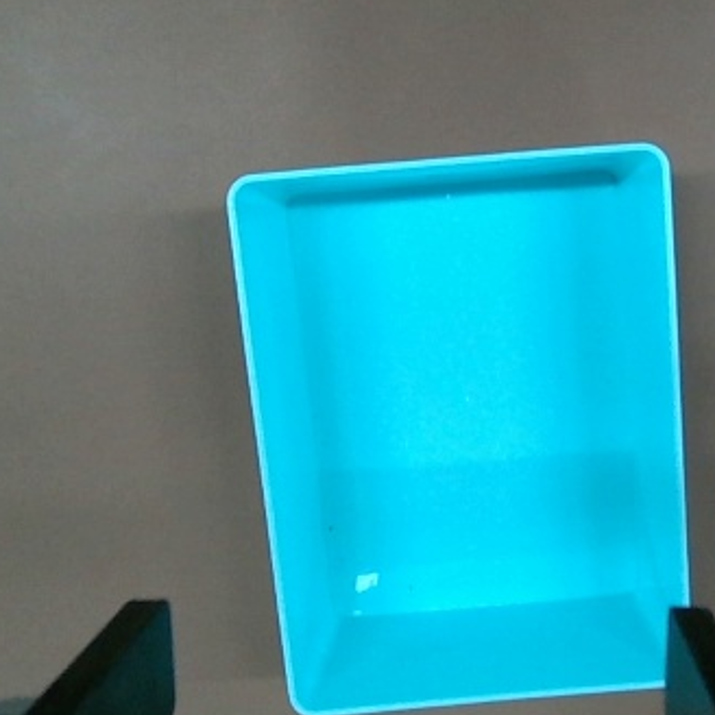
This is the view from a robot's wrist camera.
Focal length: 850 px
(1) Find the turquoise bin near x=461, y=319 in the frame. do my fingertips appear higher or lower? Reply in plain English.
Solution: The fingertips are lower in the frame.
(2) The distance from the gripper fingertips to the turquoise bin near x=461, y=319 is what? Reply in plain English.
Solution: Right now, the turquoise bin is 16.0 inches from the gripper tips.
